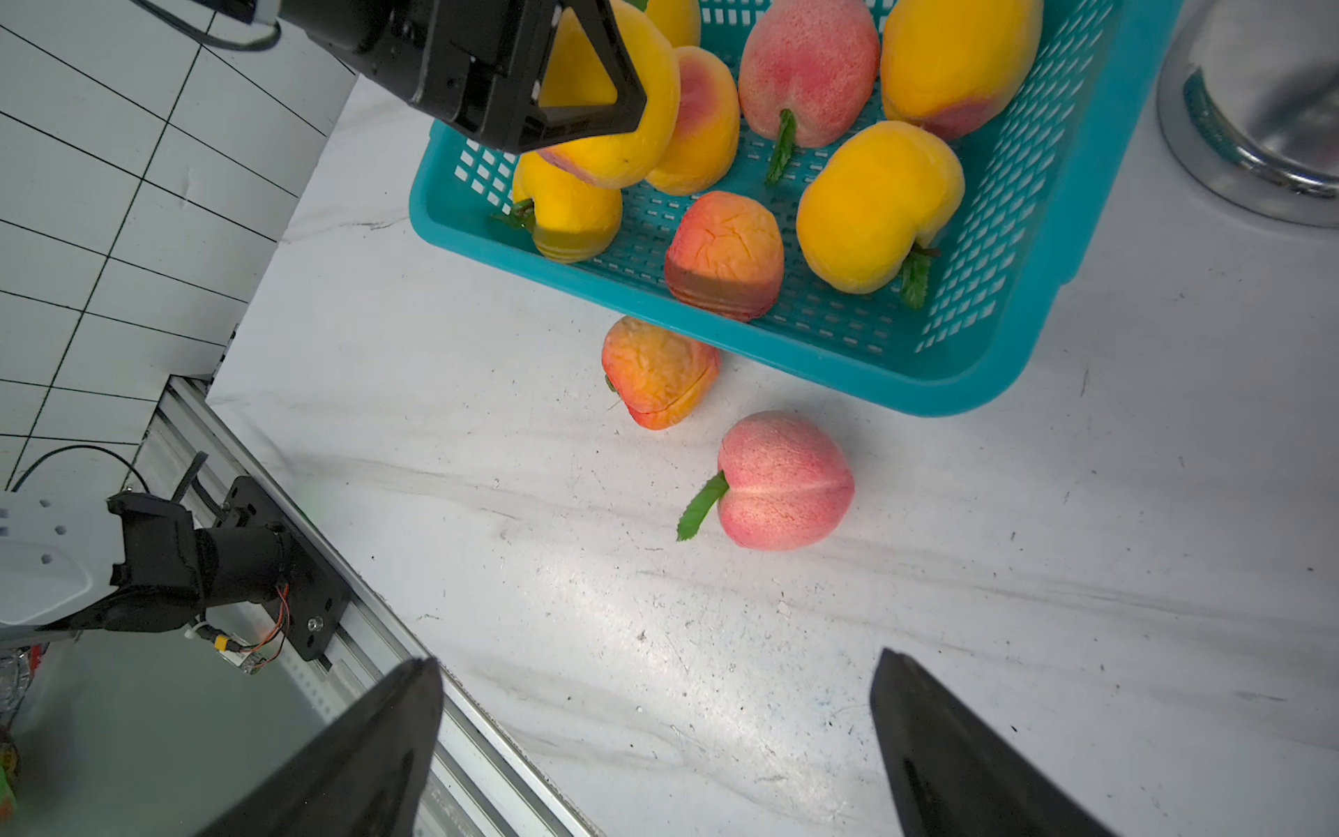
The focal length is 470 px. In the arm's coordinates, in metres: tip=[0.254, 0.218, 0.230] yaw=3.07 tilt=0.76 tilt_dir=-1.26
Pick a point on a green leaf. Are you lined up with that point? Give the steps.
Green leaf: pixel (702, 508)
Where the gripper would land if it went straight down: (770, 587)
Error right in the picture ≈ -0.026 m
Error up in the picture ≈ 0.041 m
Picture right, in the arm's axes = (cos(yaw), sin(yaw)) = (cos(3.07), sin(3.07)) = (-0.997, 0.072)
Picture up, in the arm's axes = (-sin(yaw), cos(yaw)) = (-0.072, -0.997)
Move = error right × picture right + error up × picture up = -0.026 × (-0.997, 0.072) + 0.041 × (-0.072, -0.997) = (0.023, -0.043) m
Target = tip + move = (0.254, 0.218) + (0.023, -0.043) = (0.277, 0.175) m
Distance to move = √(0.023² + (-0.043)²) = 0.049 m
Lined up (within 0.02 m)? 0.049 ≥ 0.02, so no
